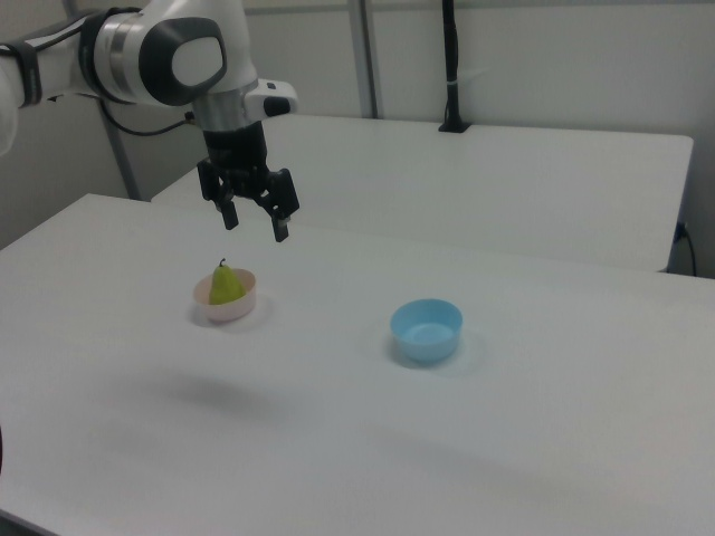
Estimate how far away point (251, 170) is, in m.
0.878
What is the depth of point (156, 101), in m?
0.729
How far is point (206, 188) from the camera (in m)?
0.946
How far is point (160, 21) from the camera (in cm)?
70.9
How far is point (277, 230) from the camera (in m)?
0.915
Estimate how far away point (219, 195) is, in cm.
93.2
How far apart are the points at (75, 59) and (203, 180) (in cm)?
24.2
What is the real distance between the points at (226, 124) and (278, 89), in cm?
7.9
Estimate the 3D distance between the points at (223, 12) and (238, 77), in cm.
7.5
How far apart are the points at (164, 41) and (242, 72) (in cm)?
12.5
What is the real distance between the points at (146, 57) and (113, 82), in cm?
6.2
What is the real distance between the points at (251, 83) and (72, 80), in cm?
20.2
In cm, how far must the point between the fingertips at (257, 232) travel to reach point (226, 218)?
5.0
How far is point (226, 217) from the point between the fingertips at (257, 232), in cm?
5.0
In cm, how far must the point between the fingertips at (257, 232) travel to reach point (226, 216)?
5.1
